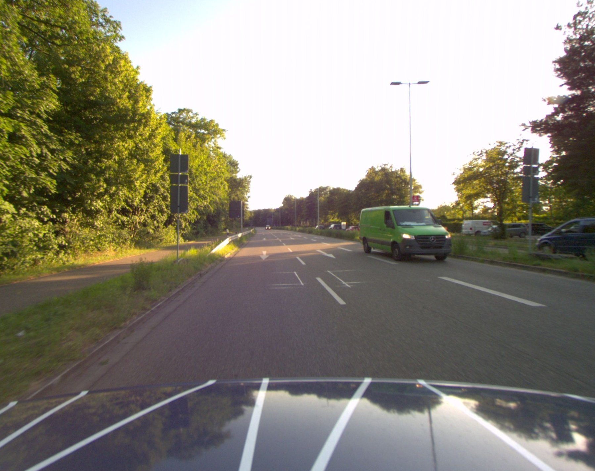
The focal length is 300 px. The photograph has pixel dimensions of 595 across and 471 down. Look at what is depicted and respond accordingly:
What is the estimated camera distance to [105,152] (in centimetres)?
1146

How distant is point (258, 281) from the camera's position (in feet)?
29.9

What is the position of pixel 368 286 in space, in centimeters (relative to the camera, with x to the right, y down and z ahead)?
(182, 134, 833)

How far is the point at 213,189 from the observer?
1286 inches

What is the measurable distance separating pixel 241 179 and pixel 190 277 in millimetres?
57852

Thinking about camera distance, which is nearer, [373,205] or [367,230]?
[367,230]

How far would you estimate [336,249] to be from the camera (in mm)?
20187

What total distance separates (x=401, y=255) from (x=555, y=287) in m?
5.35

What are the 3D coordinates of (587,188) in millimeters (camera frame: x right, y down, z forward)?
(15788, -2634, 18420)

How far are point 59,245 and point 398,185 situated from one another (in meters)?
51.0

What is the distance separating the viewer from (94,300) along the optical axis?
578 cm

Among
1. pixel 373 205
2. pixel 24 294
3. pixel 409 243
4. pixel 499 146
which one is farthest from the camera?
pixel 373 205

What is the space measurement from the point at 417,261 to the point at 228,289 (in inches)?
341

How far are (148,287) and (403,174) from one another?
52857 mm

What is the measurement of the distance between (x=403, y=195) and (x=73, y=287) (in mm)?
53501

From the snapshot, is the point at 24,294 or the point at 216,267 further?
the point at 216,267

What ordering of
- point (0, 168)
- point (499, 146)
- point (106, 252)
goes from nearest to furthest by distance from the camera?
point (0, 168)
point (106, 252)
point (499, 146)

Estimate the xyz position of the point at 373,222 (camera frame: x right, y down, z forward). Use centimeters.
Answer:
(357, -66, 1511)

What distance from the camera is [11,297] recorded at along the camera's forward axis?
6.30 m

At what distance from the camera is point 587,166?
63.5 ft

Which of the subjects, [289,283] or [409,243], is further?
[409,243]

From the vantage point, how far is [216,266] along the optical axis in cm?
1215

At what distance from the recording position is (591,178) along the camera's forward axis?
18.6 meters
